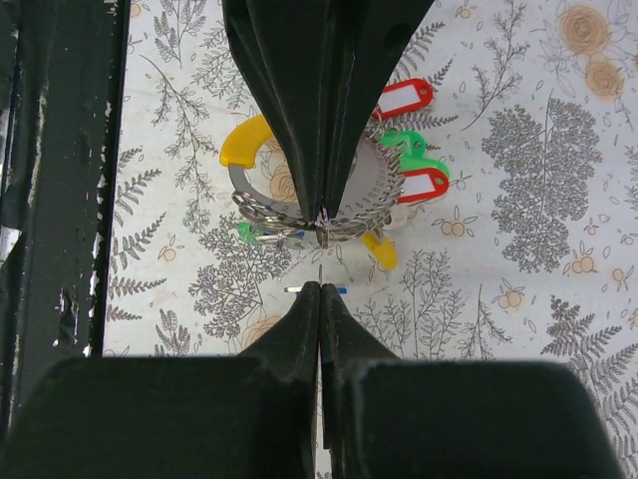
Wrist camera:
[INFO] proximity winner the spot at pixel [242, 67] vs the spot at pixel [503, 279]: the spot at pixel [242, 67]
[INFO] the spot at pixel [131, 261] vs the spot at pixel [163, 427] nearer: the spot at pixel [163, 427]
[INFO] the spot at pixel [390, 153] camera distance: 7.8 inches
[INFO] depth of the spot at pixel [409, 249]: 10.3 inches
